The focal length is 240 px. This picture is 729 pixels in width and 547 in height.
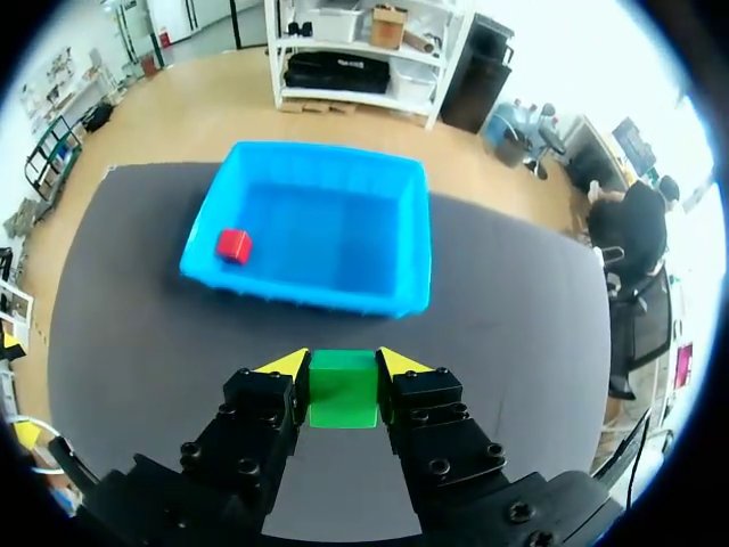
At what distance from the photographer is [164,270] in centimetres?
25.0

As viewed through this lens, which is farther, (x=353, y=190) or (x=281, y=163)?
(x=353, y=190)

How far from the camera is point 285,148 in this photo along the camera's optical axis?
241 millimetres

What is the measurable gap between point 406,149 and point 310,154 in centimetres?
130.1

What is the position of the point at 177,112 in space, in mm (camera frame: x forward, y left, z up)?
(1432, 1608, 1417)

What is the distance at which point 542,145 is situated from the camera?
1261mm

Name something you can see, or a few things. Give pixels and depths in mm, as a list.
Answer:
- red cube (234, 244): 234 mm
- green cube (343, 389): 94 mm
- blue plastic box (309, 299): 191 mm

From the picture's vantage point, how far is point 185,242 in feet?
0.892

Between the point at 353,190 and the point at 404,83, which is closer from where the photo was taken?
the point at 353,190

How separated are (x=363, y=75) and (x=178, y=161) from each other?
4.533 ft

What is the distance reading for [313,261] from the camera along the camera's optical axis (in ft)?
0.885

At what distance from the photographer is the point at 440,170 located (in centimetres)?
130.4

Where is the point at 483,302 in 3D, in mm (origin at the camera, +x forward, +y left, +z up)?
(271, -167, -46)

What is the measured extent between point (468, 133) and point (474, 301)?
1805 millimetres

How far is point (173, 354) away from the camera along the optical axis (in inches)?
8.27

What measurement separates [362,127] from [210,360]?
5.159 ft

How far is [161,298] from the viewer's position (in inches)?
9.15
